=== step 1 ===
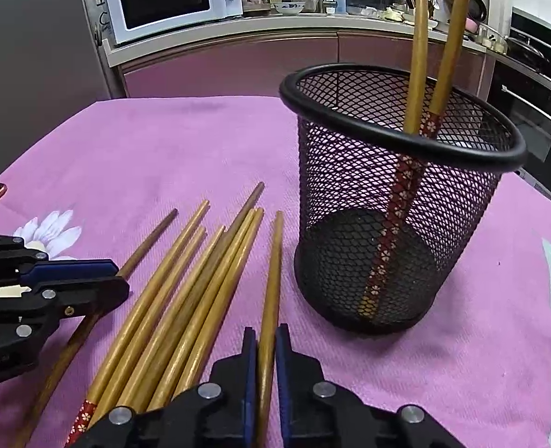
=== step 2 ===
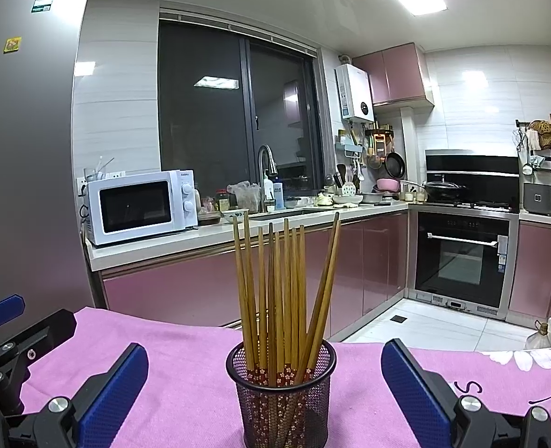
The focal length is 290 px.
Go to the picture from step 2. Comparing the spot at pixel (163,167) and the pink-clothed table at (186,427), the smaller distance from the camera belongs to the pink-clothed table at (186,427).
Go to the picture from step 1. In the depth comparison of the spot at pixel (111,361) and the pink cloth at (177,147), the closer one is the spot at pixel (111,361).
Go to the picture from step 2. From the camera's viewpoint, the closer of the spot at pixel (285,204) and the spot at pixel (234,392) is the spot at pixel (234,392).
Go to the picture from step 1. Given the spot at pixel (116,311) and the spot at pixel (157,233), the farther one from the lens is the spot at pixel (157,233).
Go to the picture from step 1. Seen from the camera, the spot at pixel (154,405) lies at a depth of 9.6 centimetres.
